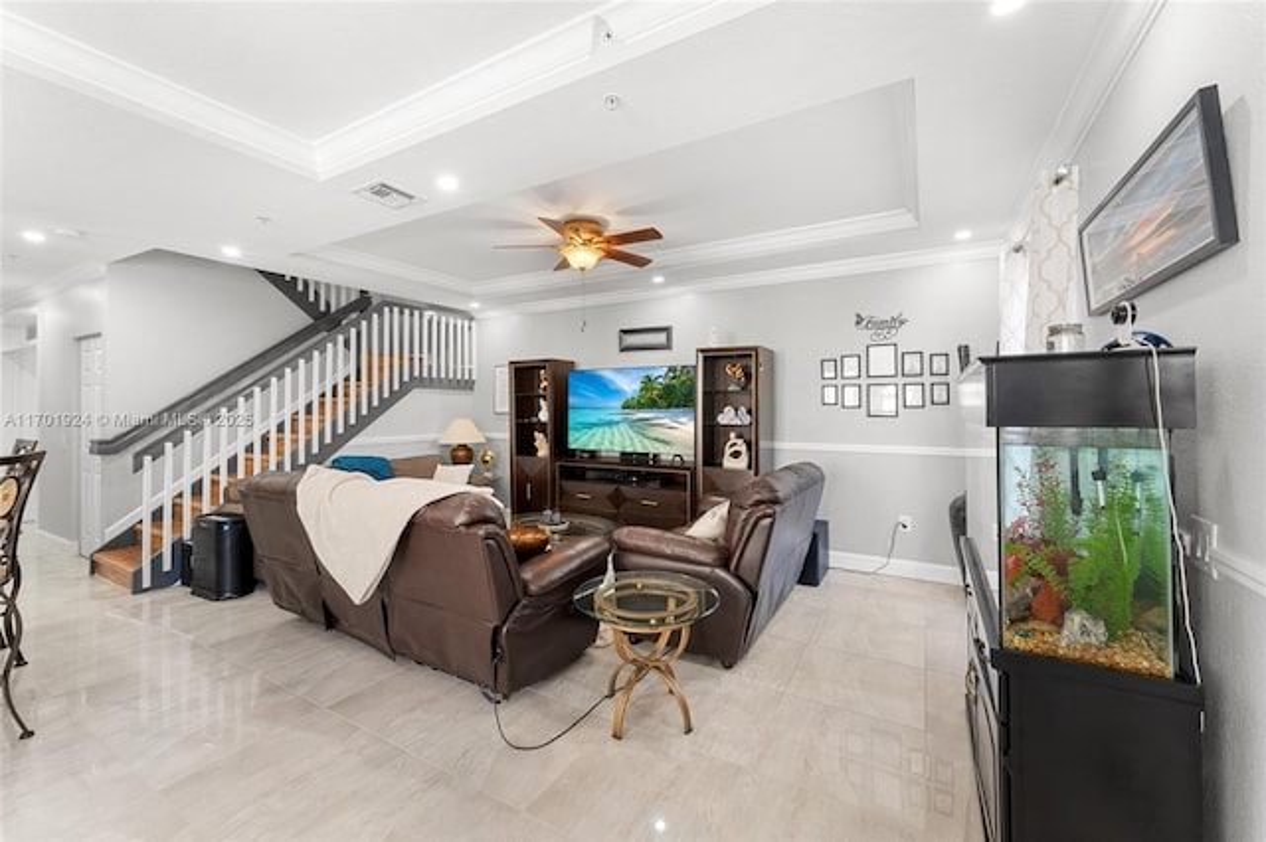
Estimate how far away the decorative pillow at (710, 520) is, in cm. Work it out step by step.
Edges: (685, 531), (725, 531)
Real size ≈ 22.4 cm
Size in the image = 725 - 685 = 40 px
Focal length ≈ 520 px
Distance from the camera = focal length · real size / size in the image = 520 · 22.4 / 40 = 291.2 cm
